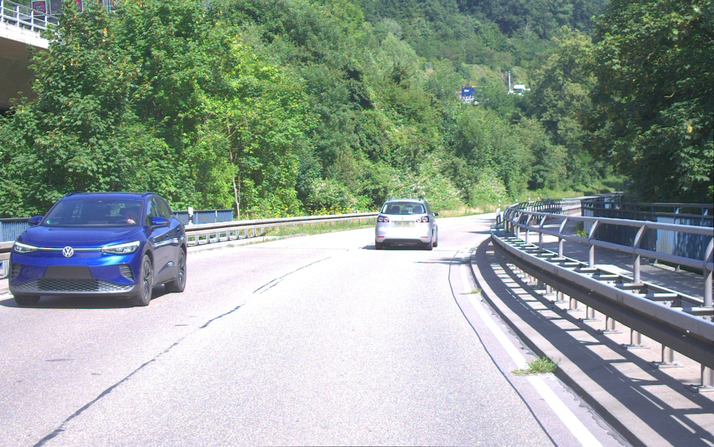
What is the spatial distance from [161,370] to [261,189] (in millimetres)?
46529

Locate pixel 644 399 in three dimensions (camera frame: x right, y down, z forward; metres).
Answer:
(2.08, 1.28, 9.16)

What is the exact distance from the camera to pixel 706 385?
32.0ft

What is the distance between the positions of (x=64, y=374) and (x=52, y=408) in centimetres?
164

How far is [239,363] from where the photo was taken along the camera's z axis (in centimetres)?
1147

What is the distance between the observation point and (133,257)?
18023 millimetres

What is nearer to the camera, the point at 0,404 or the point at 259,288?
the point at 0,404

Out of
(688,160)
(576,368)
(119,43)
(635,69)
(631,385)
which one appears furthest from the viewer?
(119,43)

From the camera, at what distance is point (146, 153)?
39.9 meters

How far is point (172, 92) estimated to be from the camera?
4370cm

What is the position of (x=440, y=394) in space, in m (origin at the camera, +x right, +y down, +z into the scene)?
(0.67, 1.35, 9.86)

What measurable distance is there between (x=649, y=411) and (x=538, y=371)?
2545mm

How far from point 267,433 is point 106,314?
801 centimetres

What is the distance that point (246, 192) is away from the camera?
56.7 m

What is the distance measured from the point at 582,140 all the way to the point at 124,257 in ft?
41.8

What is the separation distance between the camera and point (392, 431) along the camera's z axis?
8.39 m

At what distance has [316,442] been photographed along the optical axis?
7.99 m

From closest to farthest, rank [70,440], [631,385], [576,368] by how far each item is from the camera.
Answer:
[70,440] < [631,385] < [576,368]

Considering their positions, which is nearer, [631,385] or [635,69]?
[631,385]

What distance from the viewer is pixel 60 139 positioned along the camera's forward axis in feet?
112

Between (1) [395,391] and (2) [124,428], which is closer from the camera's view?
(2) [124,428]

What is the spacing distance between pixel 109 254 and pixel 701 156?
12.0 metres

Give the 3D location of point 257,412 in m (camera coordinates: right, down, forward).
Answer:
(-0.68, 1.35, 8.96)
